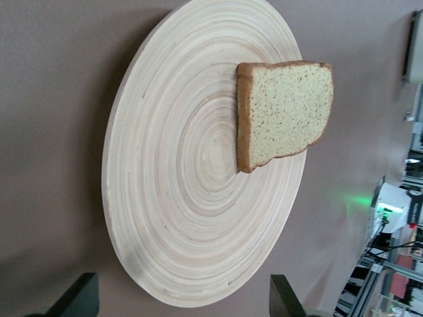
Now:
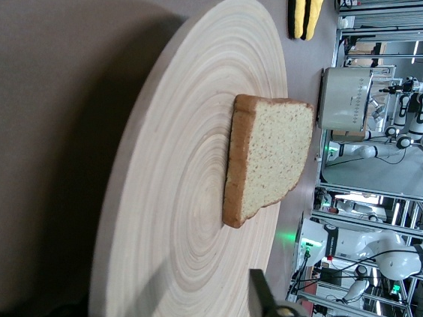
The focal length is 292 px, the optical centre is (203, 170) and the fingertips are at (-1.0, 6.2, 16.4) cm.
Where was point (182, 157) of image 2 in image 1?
[182, 115]
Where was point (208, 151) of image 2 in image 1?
[213, 111]
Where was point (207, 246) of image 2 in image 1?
[220, 185]
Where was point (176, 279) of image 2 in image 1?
[186, 202]
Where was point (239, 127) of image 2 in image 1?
[242, 90]
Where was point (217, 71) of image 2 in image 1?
[209, 48]
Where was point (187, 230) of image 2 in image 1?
[195, 169]
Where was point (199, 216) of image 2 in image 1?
[209, 160]
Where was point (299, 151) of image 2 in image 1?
[317, 108]
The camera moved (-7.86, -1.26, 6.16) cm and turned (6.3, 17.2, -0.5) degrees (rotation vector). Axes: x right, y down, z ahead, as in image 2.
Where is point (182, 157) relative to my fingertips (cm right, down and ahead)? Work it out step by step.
Match in image 1: (182, 115)
Lens distortion: small
Without the rotation = (182, 115) rotated by (-6.3, -17.2, 0.5) degrees = (90, 145)
Disparity in x = 90 - 182 = -92 px
Pixels from centre = 90 - 203 = -113 px
Depth = (focal length * move right - pixels from centre * move ahead) / disparity = (292 * (-7.86) - (-113) * 6.16) / (-92) = (-2295.12 - (-696.08)) / (-92) = -1599.04 / (-92) = 17.4 cm
Right of the camera = (x - centre x) * depth / focal length = (182 - 203) * 17.4 / 292 = -1.3 cm
Down from the camera = (y - centre y) * depth / focal length = (157 - 170) * 17.4 / 292 = -0.8 cm
From the fingertips = (right, down, depth) - fingertips = (-1.3, -0.8, 17.4) - (-1.0, 6.2, 16.4) = (-0.3, -7.0, 1.0) cm
Between the fingers? no
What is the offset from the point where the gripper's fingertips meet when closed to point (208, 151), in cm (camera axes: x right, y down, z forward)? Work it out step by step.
Match in image 1: (213, 111)
Lens distortion: small
Without the rotation = (213, 111) rotated by (-6.3, -17.2, 0.5) degrees = (124, 142)
Disparity in x = 124 - 208 = -84 px
Pixels from centre = 124 - 203 = -79 px
Depth = (focal length * move right - pixels from centre * move ahead) / disparity = (292 * (-7.86) - (-79) * 6.16) / (-84) = (-2295.12 - (-486.64)) / (-84) = -1808.48 / (-84) = 21.5 cm
Right of the camera = (x - centre x) * depth / focal length = (208 - 203) * 21.5 / 292 = 0.4 cm
Down from the camera = (y - centre y) * depth / focal length = (151 - 170) * 21.5 / 292 = -1.4 cm
From the fingertips = (right, down, depth) - fingertips = (0.4, -1.4, 21.5) - (-1.0, 6.2, 16.4) = (1.4, -7.6, 5.1) cm
Between the fingers? no
